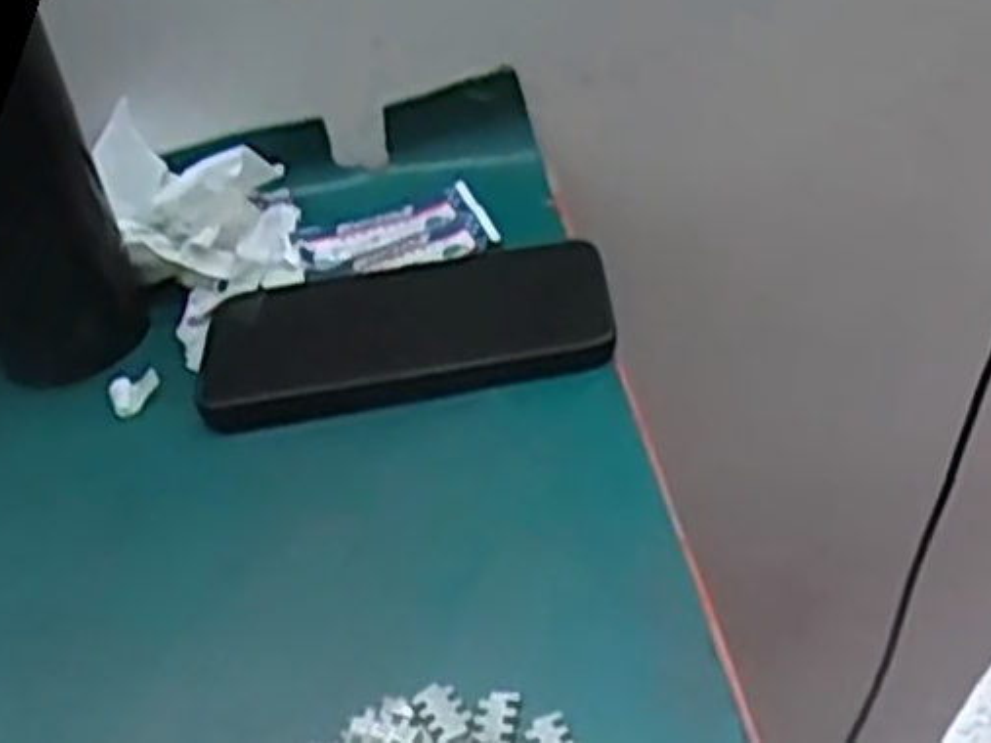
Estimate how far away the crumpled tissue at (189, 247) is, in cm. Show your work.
Edge pixels: (121, 99), (196, 371)
Physical size ~ 12.7 cm
Size in the image = sqrt((196 - 121)**2 + (371 - 99)**2) = 282 px
Focal length ~ 1280 px
Distance = focal length * physical size / size in the image = 1280 * 12.7 / 282 = 57.6 cm
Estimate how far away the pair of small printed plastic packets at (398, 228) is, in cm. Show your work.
Edge pixels: (304, 272), (488, 213)
Physical size ~ 9.0 cm
Size in the image = sqrt((488 - 304)**2 + (272 - 213)**2) = 193 px
Distance = focal length * physical size / size in the image = 1280 * 9.0 / 193 = 59.7 cm
